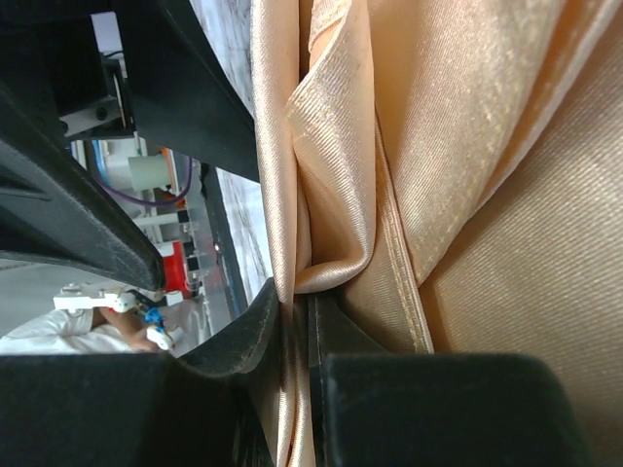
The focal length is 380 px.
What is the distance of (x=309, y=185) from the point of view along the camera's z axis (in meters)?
0.109

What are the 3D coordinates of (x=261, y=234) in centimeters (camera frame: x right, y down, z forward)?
(-3.4, 0.0, 24.5)

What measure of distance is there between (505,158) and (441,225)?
2.0 cm

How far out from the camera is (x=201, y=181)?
483 millimetres

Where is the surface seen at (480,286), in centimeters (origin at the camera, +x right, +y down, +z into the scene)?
(3.2, 1.0, 7.2)

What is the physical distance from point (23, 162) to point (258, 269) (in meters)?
0.191

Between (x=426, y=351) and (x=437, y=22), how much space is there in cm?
6.9

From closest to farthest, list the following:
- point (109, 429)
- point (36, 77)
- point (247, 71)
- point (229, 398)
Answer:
point (109, 429) → point (229, 398) → point (36, 77) → point (247, 71)

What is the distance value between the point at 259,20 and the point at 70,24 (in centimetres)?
10.4

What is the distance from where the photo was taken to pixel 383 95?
0.301ft

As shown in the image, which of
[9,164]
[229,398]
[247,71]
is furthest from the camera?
[247,71]

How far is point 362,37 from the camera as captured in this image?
8.5 centimetres

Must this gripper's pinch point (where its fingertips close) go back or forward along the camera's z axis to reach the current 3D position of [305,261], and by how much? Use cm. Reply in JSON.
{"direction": "back", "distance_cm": 3.1}

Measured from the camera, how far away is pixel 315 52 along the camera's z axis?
10.0 cm

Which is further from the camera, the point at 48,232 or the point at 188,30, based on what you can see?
the point at 188,30

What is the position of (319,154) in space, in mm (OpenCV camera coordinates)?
(1, -21, 97)

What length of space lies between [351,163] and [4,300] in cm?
241.9

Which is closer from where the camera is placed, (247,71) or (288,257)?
(288,257)

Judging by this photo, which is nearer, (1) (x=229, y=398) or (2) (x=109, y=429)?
(2) (x=109, y=429)

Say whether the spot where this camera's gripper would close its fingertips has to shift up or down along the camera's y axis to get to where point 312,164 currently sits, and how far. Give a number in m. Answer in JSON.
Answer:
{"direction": "up", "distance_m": 0.038}

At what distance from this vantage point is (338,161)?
95 mm

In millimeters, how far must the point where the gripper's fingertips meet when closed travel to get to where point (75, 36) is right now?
135

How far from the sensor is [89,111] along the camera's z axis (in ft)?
0.540

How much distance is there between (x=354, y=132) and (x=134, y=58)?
112 millimetres

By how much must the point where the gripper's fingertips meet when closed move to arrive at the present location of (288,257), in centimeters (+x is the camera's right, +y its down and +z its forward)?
(-0.1, -1.3, -3.9)

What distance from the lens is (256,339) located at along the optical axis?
3.42 inches

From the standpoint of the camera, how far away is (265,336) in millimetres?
90
